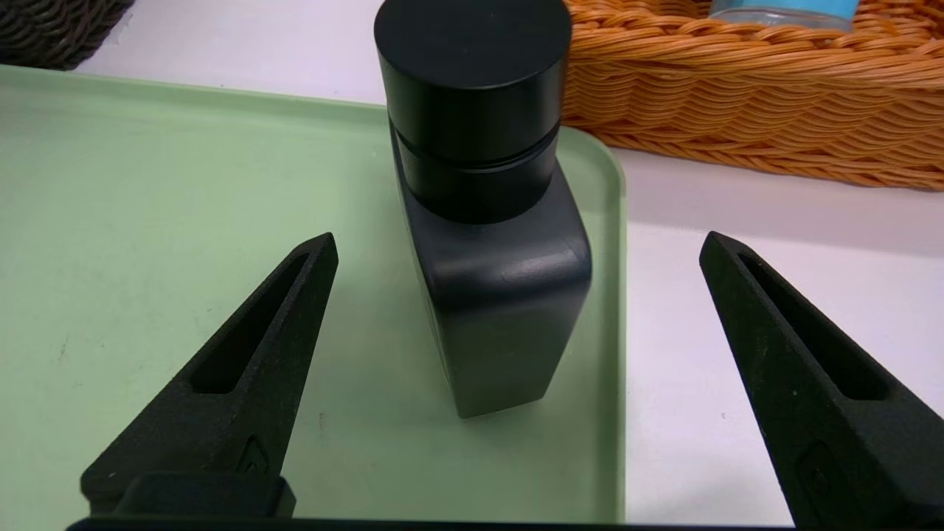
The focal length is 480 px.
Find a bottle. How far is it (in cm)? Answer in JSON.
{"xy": [473, 52], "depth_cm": 7.4}
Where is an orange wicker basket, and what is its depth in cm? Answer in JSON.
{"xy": [798, 100], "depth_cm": 18.4}
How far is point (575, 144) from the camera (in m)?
0.24
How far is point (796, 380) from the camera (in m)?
0.08
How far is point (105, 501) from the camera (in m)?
0.06
